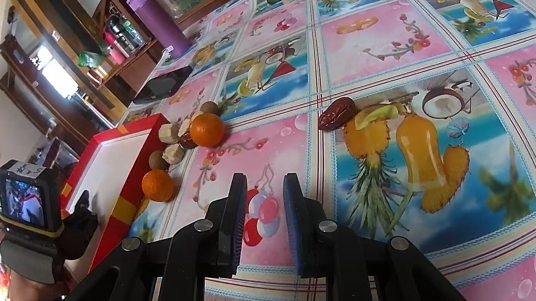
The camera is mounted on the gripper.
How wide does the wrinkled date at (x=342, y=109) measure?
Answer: 17 mm
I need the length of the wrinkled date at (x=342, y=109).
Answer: 33 mm
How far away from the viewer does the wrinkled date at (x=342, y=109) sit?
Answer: 165 mm
